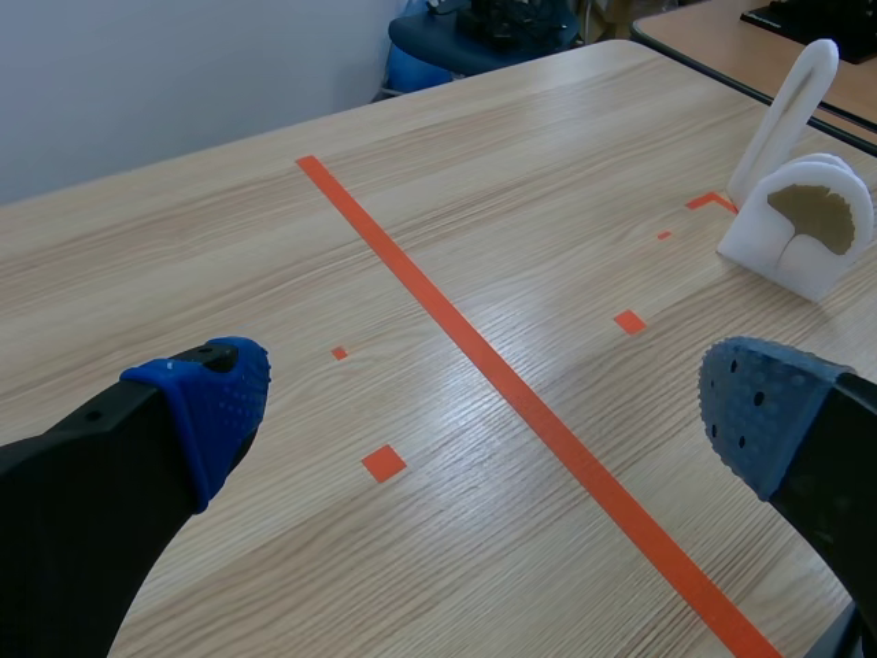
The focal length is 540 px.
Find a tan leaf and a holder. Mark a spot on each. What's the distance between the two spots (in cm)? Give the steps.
Tan leaf: pixel (811, 213), depth ≈ 40.9 cm
Holder: pixel (809, 247), depth ≈ 42.0 cm
Gap in the image plane ≈ 2.5 cm
Depth gap = 42.0 - 40.9 = 1.1 cm
Straight-line distance = √(gap in the image plane² + depth gap²) = √(2.5² + 1.1²) = 2.7 cm
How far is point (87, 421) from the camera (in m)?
0.07
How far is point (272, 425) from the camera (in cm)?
33.8
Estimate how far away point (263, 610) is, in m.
0.27
